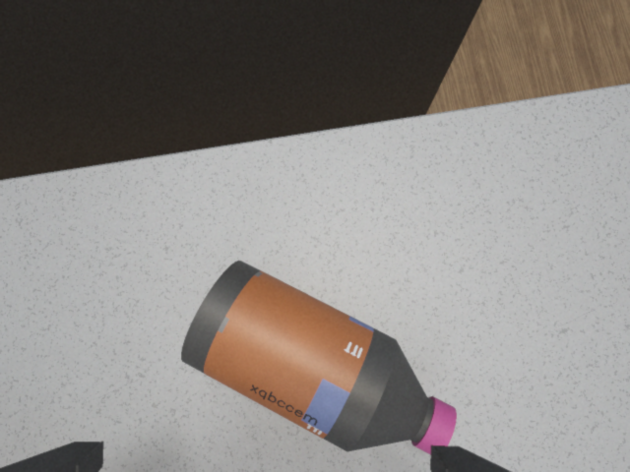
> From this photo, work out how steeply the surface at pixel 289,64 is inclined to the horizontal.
90 degrees
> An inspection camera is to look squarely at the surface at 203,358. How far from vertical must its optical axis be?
41 degrees
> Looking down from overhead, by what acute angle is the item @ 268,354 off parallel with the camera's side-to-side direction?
27 degrees
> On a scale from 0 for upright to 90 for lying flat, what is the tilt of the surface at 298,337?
70 degrees
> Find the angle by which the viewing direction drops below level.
79 degrees
